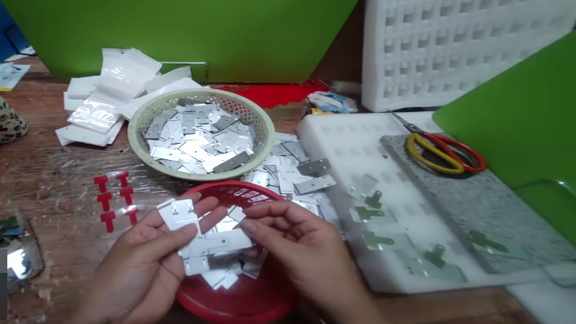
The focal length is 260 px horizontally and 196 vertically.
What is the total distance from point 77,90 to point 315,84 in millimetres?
563

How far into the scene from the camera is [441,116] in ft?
1.860

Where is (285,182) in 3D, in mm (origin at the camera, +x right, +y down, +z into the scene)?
(-7, 43, 468)

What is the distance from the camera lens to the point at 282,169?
48.2 centimetres

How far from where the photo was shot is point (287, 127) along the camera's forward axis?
557 mm

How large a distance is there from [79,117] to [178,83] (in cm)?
21.3

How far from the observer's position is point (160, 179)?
411 millimetres

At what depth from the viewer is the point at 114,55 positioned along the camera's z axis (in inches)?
15.09

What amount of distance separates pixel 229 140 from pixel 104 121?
24.3cm

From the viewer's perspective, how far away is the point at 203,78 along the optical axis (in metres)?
0.520

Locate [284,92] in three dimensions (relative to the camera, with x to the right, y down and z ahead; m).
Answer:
(-0.002, -0.226, 0.632)

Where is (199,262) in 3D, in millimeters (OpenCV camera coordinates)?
(-85, 126, 261)

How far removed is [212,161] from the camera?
399mm

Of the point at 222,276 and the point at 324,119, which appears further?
the point at 324,119

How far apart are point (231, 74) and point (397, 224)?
1.568 ft

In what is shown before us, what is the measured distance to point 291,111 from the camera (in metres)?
0.595

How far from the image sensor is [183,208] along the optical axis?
0.893 ft

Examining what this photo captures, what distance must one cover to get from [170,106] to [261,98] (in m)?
0.241

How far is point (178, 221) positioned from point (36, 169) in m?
0.319
